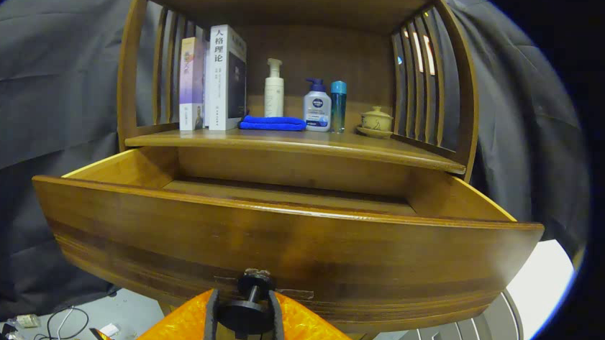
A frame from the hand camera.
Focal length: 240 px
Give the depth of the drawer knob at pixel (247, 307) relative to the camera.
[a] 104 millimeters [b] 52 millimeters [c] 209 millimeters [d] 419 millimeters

a

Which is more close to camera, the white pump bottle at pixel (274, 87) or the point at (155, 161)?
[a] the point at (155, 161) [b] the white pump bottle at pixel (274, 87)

a

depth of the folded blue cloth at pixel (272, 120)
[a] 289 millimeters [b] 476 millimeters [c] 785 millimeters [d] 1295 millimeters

b

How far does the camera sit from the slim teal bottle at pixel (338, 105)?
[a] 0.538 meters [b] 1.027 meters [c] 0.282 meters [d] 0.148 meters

a

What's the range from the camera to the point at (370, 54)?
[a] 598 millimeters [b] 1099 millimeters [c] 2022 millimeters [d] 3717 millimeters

a

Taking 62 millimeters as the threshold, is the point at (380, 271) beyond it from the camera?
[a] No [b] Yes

b

